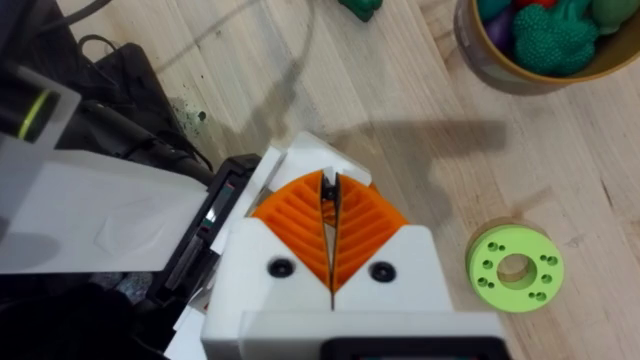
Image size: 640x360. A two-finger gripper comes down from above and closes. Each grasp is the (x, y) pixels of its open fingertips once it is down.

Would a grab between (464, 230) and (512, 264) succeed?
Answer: Yes

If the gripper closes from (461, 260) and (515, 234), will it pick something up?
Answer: No

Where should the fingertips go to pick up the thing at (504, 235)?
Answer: [[469, 299], [507, 267]]

